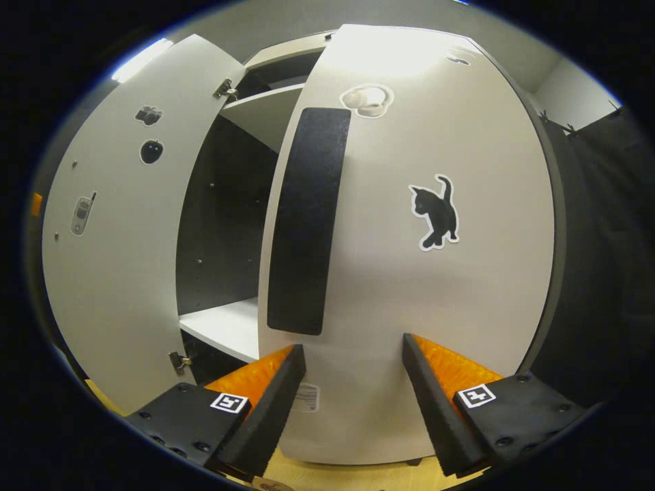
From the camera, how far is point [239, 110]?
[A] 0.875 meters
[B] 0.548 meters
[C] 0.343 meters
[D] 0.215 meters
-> [C]
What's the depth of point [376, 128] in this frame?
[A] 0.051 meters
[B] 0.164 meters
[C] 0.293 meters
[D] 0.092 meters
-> [B]
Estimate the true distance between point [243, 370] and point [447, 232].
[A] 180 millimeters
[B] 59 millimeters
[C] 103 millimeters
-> [A]
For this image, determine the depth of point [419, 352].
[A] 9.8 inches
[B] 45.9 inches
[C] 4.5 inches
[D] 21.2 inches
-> [C]
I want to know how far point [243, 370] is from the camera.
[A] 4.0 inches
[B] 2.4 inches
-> [A]
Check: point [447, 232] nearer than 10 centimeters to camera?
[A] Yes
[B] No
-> [B]
